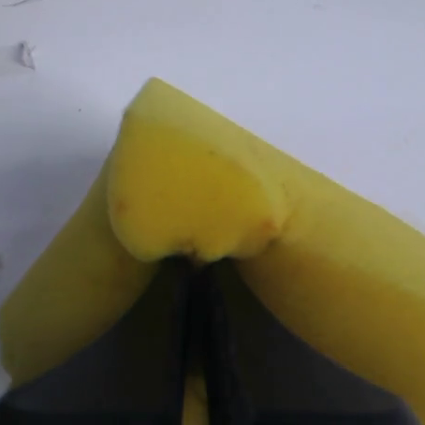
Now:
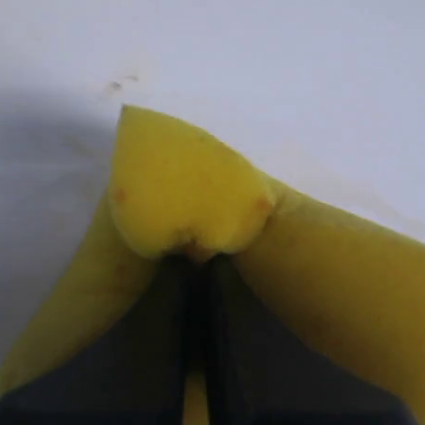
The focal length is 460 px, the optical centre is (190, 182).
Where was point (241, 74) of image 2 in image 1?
[293, 135]
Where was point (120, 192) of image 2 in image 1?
moved
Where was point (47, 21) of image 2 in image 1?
[112, 124]
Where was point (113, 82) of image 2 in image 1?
hidden
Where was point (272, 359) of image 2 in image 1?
on the gripper
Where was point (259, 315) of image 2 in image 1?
on the gripper
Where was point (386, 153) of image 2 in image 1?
out of view
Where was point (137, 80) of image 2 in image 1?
hidden
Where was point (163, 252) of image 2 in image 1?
moved
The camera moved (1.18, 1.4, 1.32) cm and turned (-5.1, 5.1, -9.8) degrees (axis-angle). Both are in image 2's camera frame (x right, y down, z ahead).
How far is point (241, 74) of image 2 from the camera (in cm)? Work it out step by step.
In image 1: (293, 135)
Lens distortion: small
Without the rotation = (293, 135) rotated by (5.1, -5.1, 9.8) degrees = (262, 109)
Disparity in y = 109 - 74 = 35 px
Pixels from centre = 109 - 182 = -73 px
Depth = (focal length * move down - pixels from centre * move ahead) / disparity = (460 * 1.4 - (-73) * 1.32) / 35 = (644 - (-96.36)) / 35 = 740.36 / 35 = 21.2 cm
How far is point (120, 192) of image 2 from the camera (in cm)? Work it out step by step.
In image 1: it moved, so can't triangulate
Depth by eye ~ 12.3 cm
